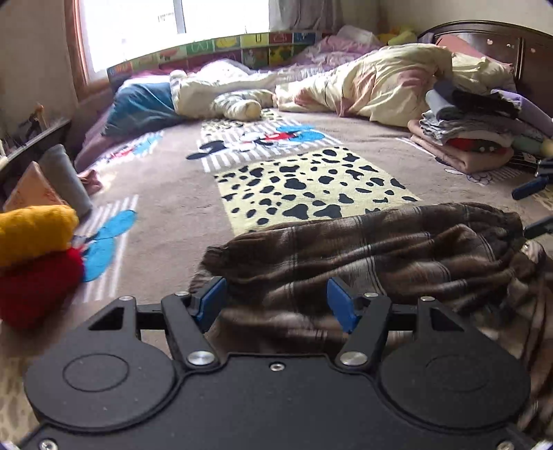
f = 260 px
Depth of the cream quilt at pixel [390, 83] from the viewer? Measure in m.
Around 0.603 m
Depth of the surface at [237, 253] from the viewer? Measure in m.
Around 0.274 m
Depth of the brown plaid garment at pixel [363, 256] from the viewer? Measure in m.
Around 0.264 m
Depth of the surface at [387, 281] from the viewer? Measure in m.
Around 0.230 m
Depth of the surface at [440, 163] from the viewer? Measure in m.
Around 0.478 m
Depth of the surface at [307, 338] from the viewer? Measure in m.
Around 0.188 m
